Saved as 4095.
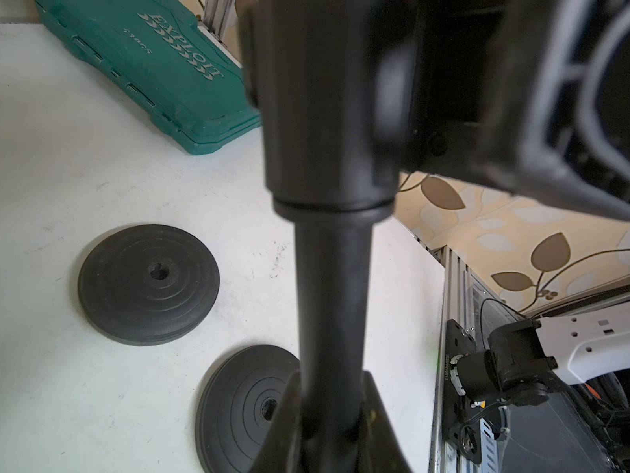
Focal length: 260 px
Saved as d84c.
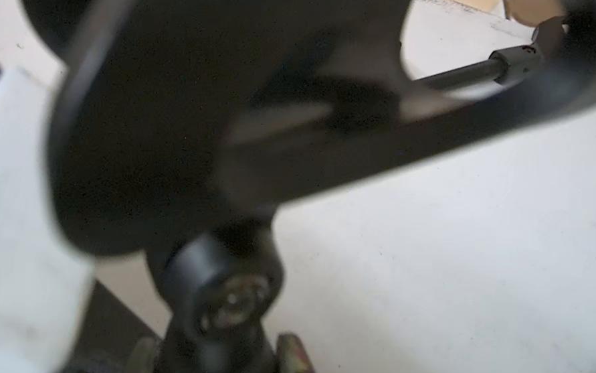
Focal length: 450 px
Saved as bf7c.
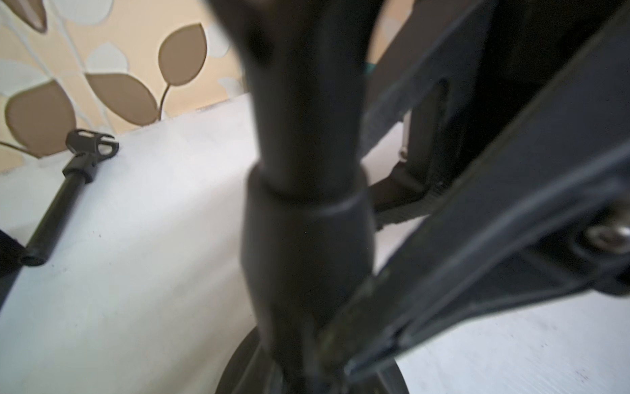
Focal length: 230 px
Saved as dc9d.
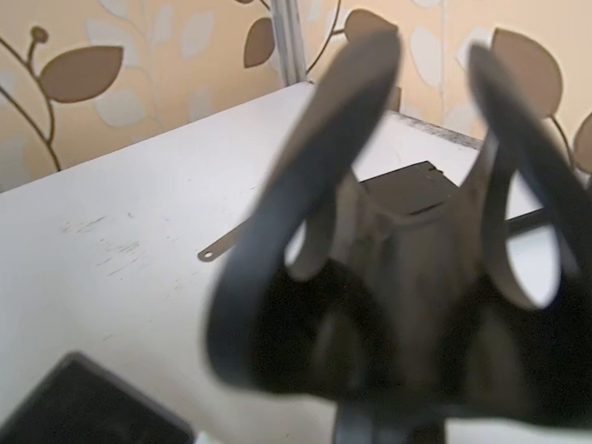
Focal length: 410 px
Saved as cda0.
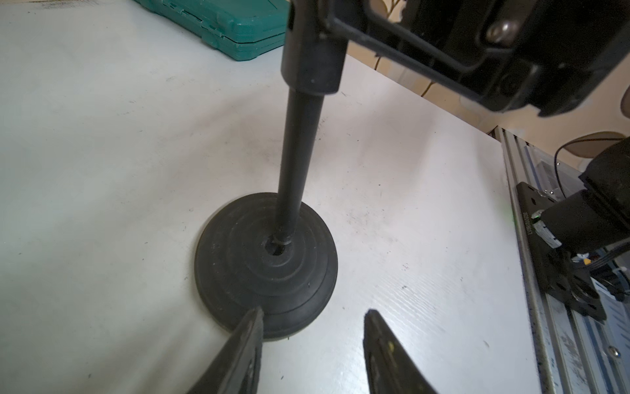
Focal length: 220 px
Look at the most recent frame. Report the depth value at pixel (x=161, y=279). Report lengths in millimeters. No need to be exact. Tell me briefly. About 155 millimeters from the camera.
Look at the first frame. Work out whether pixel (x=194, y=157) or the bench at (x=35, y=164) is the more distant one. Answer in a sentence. I think pixel (x=194, y=157).
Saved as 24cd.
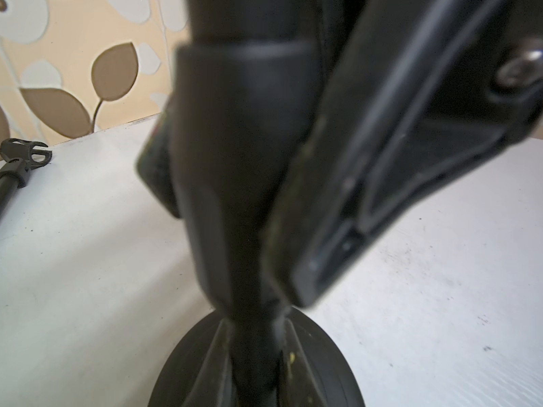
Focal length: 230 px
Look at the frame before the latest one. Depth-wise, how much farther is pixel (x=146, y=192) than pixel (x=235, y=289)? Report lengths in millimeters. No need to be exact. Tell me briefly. Estimated 36 millimeters.
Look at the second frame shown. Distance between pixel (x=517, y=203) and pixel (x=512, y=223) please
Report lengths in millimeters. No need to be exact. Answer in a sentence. I'd say 19 millimeters.
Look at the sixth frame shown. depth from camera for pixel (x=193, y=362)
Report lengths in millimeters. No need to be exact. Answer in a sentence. The camera is 134 millimeters from pixel (x=193, y=362).
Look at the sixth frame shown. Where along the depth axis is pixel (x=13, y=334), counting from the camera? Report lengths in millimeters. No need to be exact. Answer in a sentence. Its depth is about 144 millimeters.
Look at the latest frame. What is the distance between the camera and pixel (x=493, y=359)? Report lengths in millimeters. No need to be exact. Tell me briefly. Roughly 151 millimeters.
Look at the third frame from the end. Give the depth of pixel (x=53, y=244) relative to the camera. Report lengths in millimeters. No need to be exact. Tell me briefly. 457 millimeters from the camera.
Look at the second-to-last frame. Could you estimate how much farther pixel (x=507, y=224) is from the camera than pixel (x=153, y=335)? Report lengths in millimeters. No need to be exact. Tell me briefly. By about 170 millimeters.
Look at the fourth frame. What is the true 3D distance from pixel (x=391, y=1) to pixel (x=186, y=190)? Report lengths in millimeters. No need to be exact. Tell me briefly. ~362 millimeters
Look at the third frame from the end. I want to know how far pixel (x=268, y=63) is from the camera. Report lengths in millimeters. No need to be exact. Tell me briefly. 768 millimeters or so.
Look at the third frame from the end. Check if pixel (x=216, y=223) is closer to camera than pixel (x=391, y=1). yes
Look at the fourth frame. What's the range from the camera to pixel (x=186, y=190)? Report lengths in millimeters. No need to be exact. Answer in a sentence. It's 514 millimeters away.
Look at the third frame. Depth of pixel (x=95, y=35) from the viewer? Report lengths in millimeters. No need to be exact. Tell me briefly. Depth: 320 millimeters.
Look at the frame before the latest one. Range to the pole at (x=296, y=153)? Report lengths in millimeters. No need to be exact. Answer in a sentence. That's 107 millimeters.
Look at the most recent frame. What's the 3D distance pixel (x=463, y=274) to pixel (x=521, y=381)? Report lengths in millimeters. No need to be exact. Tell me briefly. ~71 millimeters
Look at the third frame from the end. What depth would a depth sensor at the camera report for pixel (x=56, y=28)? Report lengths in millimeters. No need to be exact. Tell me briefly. Approximately 585 millimeters.
